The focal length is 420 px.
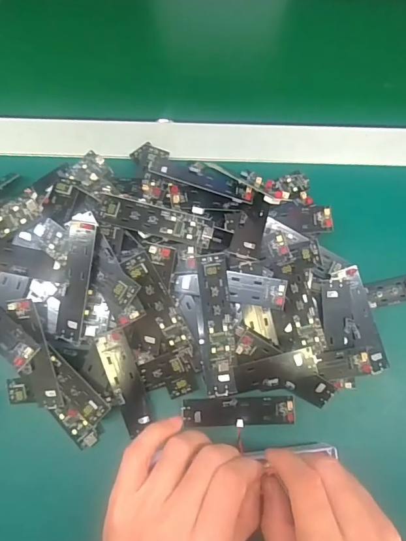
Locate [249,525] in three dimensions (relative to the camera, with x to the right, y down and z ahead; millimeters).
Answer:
(30, 165, 269)

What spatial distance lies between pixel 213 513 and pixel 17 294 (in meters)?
0.21

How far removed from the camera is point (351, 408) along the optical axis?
1.127 feet

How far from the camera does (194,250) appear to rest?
0.32 meters

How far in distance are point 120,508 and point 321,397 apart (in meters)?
0.18

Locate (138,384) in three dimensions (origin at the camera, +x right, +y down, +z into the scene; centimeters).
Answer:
(-5.3, 9.3, 33.6)

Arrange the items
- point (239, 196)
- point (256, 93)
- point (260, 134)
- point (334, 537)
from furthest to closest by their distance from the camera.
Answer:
point (256, 93) → point (260, 134) → point (239, 196) → point (334, 537)

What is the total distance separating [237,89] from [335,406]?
1108mm

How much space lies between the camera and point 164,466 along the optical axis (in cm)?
25.7

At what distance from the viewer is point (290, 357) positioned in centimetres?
33.4

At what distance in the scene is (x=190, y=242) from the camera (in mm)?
325

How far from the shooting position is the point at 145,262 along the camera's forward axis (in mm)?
315

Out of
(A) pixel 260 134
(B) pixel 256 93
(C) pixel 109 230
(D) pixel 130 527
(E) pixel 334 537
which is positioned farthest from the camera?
(B) pixel 256 93

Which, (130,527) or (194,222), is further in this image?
(194,222)

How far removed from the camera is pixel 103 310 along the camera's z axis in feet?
1.05

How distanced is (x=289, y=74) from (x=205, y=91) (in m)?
0.26

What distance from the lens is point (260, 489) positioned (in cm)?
28.1

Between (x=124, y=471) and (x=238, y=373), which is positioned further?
(x=238, y=373)

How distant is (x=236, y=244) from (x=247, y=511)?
0.19 meters

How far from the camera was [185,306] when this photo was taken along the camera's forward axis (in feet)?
1.13

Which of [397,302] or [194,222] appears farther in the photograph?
[397,302]

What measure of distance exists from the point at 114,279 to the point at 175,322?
5.8cm

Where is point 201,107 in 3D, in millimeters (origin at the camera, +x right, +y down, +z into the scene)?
(-5, -518, 1322)
